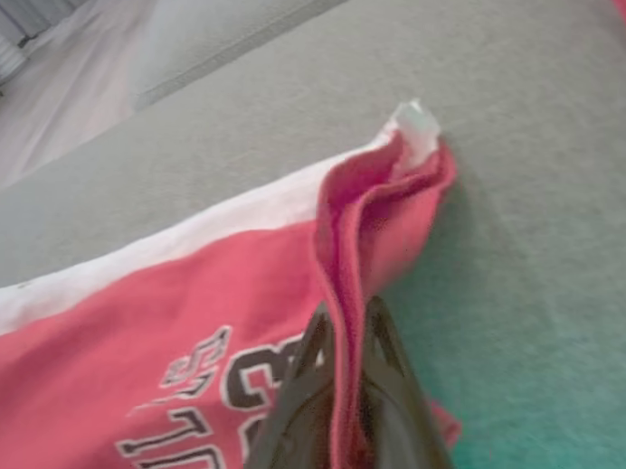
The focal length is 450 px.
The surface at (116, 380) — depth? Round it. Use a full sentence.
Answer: The scene depth at the surface at (116, 380) is 14cm.
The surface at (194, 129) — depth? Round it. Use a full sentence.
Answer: The scene depth at the surface at (194, 129) is 27cm.
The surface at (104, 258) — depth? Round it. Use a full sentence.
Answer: The scene depth at the surface at (104, 258) is 18cm.
